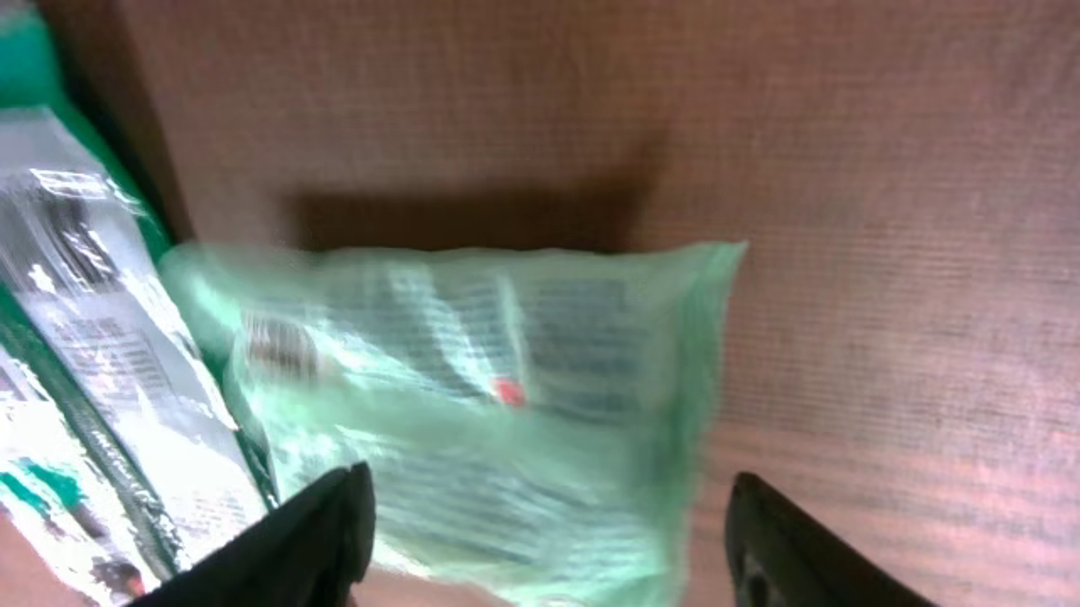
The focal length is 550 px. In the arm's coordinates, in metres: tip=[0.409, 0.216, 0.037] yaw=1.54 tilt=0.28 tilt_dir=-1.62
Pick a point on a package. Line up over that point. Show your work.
Package: pixel (496, 371)
Where the gripper would land: (573, 404)
Gap right in the image ~ -0.017 m
Gap up in the image ~ 0.007 m
Image right, in the arm's axes = (cos(yaw), sin(yaw)) = (cos(1.54), sin(1.54)) = (0.031, 1.000)
Image up, in the arm's axes = (-sin(yaw), cos(yaw)) = (-1.000, 0.031)
Move = gap right * image right + gap up * image up = -0.017 * (0.031, 1.000) + 0.007 * (-1.000, 0.031) = (-0.008, -0.017) m
Goal = tip + move = (0.409, 0.216) + (-0.008, -0.017) = (0.401, 0.199) m
Distance to move = sqrt((-0.008)**2 + (-0.017)**2) = 0.019 m
Already lined up (within 0.02 m)? 0.019 < 0.02, so yes
